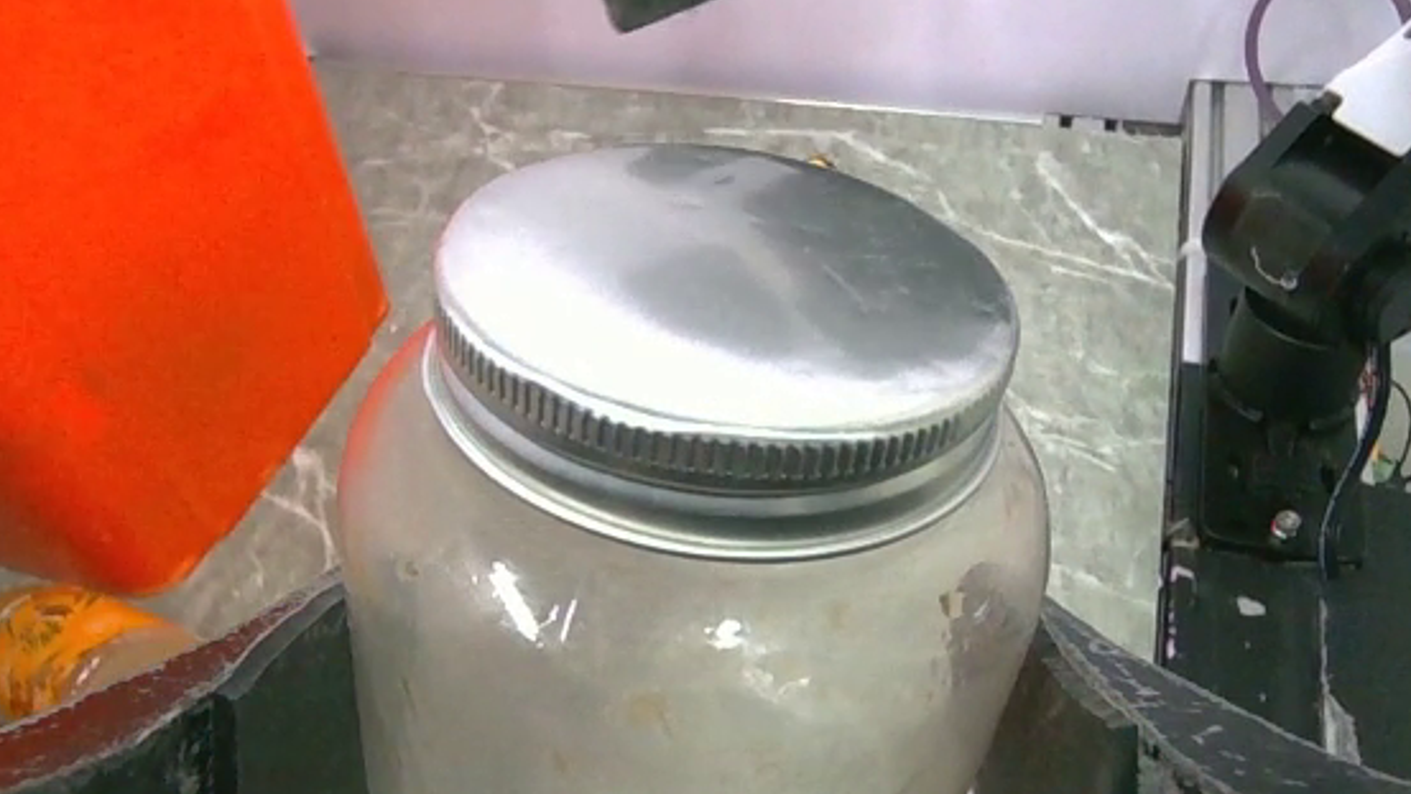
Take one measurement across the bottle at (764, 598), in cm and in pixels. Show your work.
Physical size: about 6.6 cm
Endpoints: (348, 598), (1039, 598)
Size in the image = 1039 - 348 = 691 px
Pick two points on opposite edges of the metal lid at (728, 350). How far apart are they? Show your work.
Physical size: about 4.6 cm
Endpoints: (436, 326), (1008, 373)
Size in the image = sqrt((1008 - 436)^2 + (373 - 326)^2) = 574 px
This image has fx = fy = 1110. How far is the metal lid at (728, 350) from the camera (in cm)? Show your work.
Depth = focal length * physical size / size in the image = 1110 * 4.6 / 574 = 8.9 cm
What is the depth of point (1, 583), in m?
0.551
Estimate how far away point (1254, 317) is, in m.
0.495
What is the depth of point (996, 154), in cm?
70.8
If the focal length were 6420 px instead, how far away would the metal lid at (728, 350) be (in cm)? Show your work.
Depth = focal length * physical size / size in the image = 6420 * 4.6 / 574 = 51.4 cm
